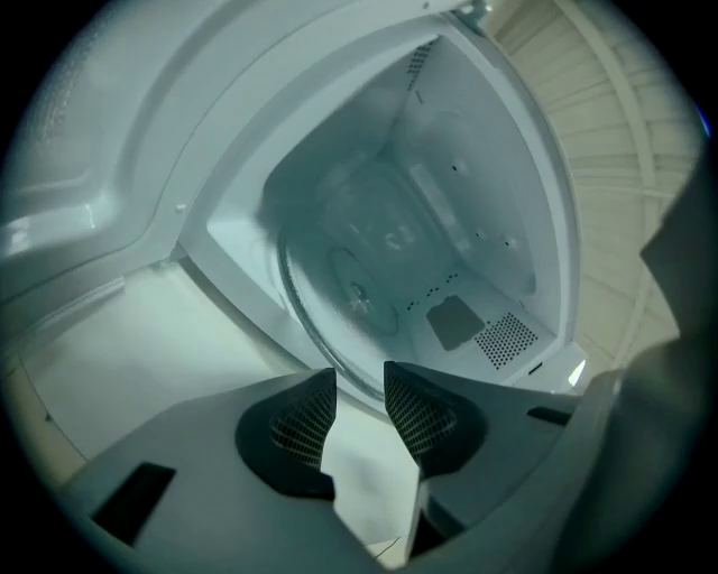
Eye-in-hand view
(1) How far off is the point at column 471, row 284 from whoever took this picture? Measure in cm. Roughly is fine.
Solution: Around 29 cm.
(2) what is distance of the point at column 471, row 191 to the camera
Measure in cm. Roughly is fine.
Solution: Around 18 cm.
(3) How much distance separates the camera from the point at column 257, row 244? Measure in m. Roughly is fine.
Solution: Around 0.11 m.
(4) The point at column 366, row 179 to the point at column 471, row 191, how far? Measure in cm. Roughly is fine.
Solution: Around 19 cm.
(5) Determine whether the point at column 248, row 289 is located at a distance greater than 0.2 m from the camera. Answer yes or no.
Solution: No.
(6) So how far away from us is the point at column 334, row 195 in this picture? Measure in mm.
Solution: Around 295 mm.
